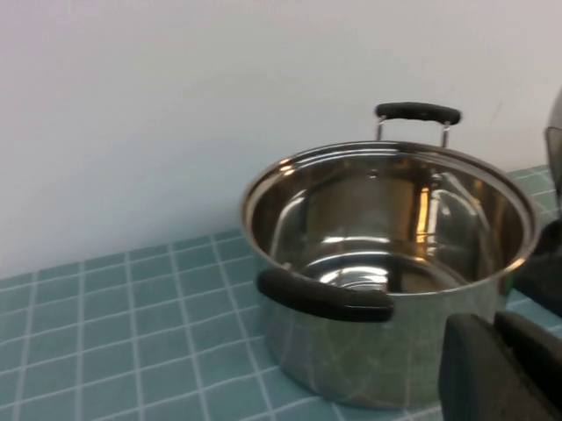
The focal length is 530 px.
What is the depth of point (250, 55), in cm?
56.2
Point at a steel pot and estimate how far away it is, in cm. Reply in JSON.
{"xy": [386, 218], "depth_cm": 56.6}
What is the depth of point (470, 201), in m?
0.50
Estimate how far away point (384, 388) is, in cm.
40.8
